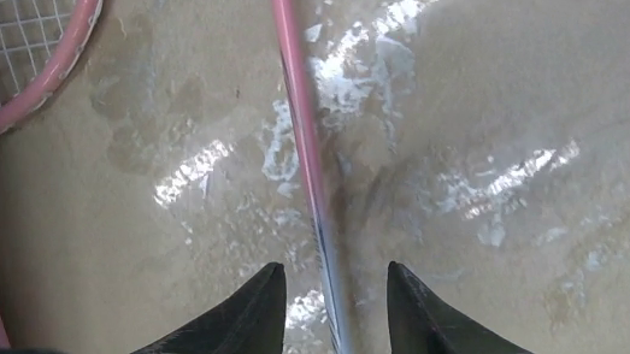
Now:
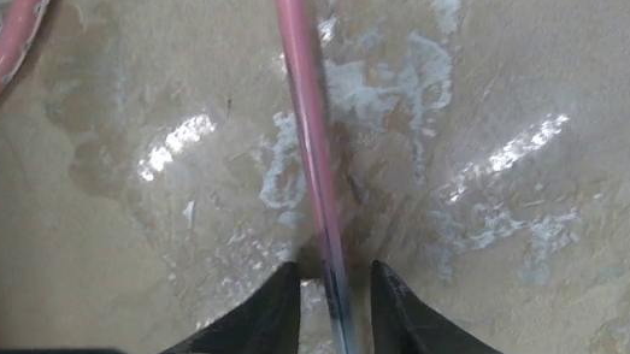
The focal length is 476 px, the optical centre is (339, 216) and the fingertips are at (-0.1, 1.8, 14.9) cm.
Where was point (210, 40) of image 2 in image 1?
[222, 43]
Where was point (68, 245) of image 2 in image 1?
[103, 214]
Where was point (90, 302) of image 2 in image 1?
[121, 265]
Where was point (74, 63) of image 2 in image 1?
[115, 63]
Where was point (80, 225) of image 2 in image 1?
[114, 198]
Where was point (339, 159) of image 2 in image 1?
[325, 138]
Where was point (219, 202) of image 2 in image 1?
[229, 176]
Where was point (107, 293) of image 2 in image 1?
[135, 256]
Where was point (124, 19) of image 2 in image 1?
[156, 28]
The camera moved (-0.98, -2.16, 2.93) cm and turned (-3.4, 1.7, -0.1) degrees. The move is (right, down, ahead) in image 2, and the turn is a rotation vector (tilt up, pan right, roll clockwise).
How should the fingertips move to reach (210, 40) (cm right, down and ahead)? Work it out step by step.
In image 1: (222, 43)
Lens distortion: small
With the camera's turn undone = (222, 43) rotated by (3.4, -1.7, 0.1) degrees = (204, 9)
Disparity in y = 9 - 40 = -31 px
Pixels from centre = 9 - 216 = -207 px
Depth = (focal length · move down - pixels from centre · move ahead) / disparity = (476 · (-2.16) - (-207) · 2.93) / (-31) = (-1028.16 - (-606.51)) / (-31) = -421.65 / (-31) = 13.6 cm
Right of the camera = (x - centre x) · depth / focal length = (210 - 339) · 13.6 / 476 = -3.7 cm
Down from the camera = (y - centre y) · depth / focal length = (40 - 216) · 13.6 / 476 = -5.0 cm
Offset = (right, down, depth) - fingertips = (-3.7, -5.0, 13.6) - (-0.1, 1.8, 14.9) = (-3.6, -6.8, -1.3) cm
Is that point where the fingertips would close? no
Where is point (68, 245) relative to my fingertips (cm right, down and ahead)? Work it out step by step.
In image 1: (103, 214)
Lens distortion: small
With the camera's turn undone = (103, 214) rotated by (3.4, -1.7, 0.1) degrees = (85, 185)
Disparity in y = 185 - 245 = -60 px
Pixels from centre = 185 - 216 = -31 px
Depth = (focal length · move down - pixels from centre · move ahead) / disparity = (476 · (-2.16) - (-31) · 2.93) / (-60) = (-1028.16 - (-90.83)) / (-60) = -937.33 / (-60) = 15.6 cm
Right of the camera ≈ -9.0 cm
Down from the camera ≈ 0.9 cm
Offset = (right, down, depth) - fingertips = (-9.0, 0.9, 15.6) - (-0.1, 1.8, 14.9) = (-8.9, -0.9, 0.7) cm
Is that point where the fingertips would close? no
